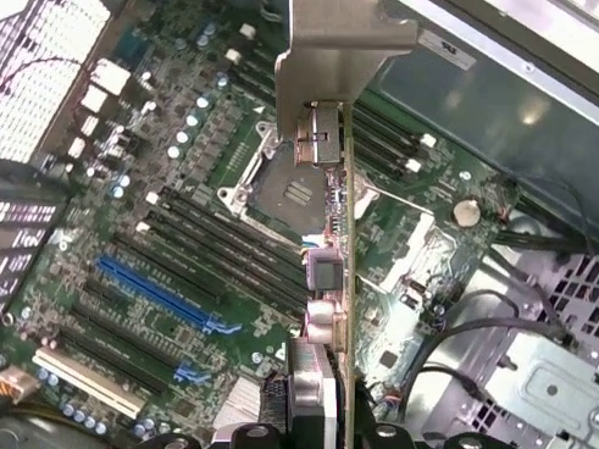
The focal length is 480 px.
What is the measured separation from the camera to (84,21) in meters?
0.291

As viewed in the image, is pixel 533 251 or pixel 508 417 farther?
pixel 533 251

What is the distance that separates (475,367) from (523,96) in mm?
225

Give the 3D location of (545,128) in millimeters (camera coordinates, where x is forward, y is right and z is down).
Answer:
(251, 127, -49)

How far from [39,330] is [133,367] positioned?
2.99 inches

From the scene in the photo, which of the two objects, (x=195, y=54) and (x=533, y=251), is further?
(x=533, y=251)

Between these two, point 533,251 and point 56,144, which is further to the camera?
point 533,251

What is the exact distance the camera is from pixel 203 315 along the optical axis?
1.131 ft

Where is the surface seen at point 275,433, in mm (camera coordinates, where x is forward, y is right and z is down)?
(105, -5, 47)

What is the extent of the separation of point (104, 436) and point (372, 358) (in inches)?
8.22

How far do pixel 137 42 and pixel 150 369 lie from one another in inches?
9.37

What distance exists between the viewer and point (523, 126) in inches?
10.52

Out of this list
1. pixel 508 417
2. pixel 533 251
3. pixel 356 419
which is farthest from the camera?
pixel 533 251

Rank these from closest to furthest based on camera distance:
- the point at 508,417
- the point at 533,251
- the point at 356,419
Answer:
the point at 356,419
the point at 508,417
the point at 533,251

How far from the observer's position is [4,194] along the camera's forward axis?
0.884 feet

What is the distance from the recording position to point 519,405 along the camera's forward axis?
0.280 m

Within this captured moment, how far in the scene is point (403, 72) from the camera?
301 mm

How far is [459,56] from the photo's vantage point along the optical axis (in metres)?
0.243

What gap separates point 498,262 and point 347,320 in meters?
0.284

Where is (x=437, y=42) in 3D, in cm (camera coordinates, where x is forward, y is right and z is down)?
(24.4, 6.8, -9.0)

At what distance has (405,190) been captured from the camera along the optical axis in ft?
1.168

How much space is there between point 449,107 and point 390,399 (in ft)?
0.675

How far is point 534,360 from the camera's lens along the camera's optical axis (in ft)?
0.912
